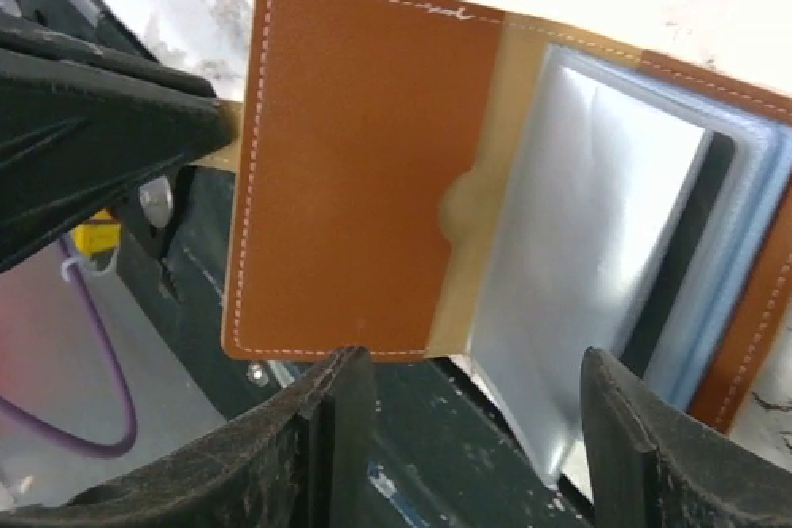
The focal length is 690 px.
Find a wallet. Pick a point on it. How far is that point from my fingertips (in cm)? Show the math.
Where the fingertips would meet: at (475, 362), depth ≈ 14.9 cm
Wallet: at (526, 192), depth ≈ 18.5 cm
Forward = object depth − fingertip depth = 18.5 − 14.9 = 3.6 cm
Right of the fingertips ≈ 1.2 cm
Down from the fingertips ≈ -4.1 cm
Straight-line distance = √(forward² + right² + down²) = √(3.6² + 1.2² + (-4.1)²) = 5.6 cm
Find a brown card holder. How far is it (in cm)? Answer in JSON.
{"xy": [394, 68], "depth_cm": 16.6}
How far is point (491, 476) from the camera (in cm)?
23.3
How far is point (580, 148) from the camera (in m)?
0.167
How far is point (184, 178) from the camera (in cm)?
31.7
